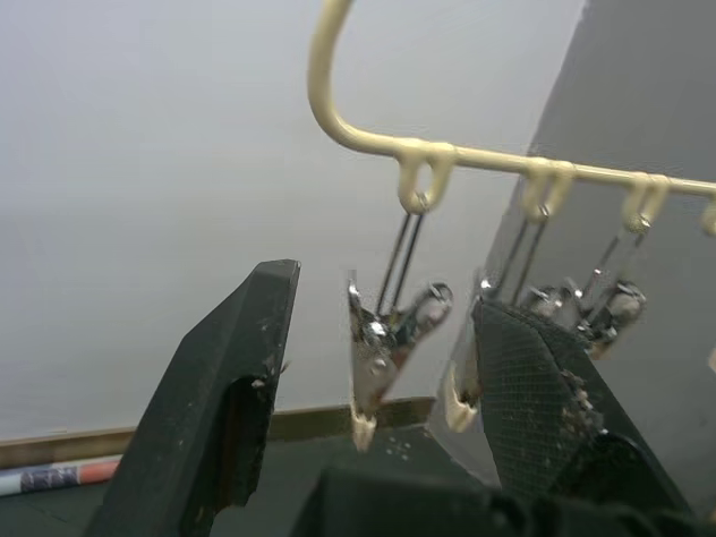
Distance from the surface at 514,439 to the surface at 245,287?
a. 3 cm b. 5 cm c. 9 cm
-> b
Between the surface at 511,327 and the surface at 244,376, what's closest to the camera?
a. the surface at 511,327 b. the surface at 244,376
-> b
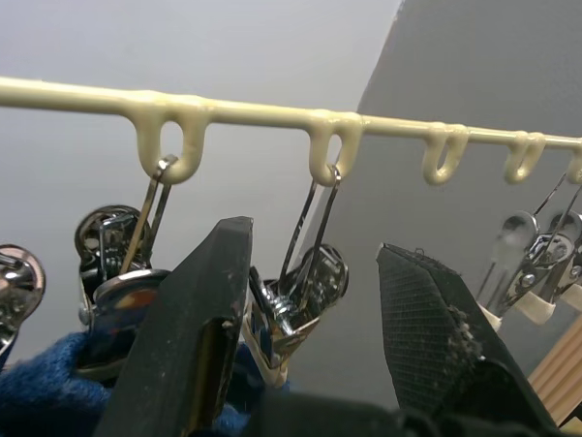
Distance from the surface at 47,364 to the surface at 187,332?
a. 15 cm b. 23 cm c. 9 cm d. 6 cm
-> d
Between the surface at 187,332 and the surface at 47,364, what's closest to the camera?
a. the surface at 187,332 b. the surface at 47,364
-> a
